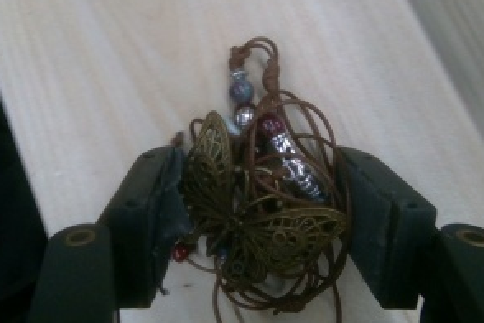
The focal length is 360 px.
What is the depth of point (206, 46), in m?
0.12
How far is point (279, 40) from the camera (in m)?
0.12
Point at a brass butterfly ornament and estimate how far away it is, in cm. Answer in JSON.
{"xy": [265, 185], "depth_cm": 8.6}
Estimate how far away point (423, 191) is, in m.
0.11
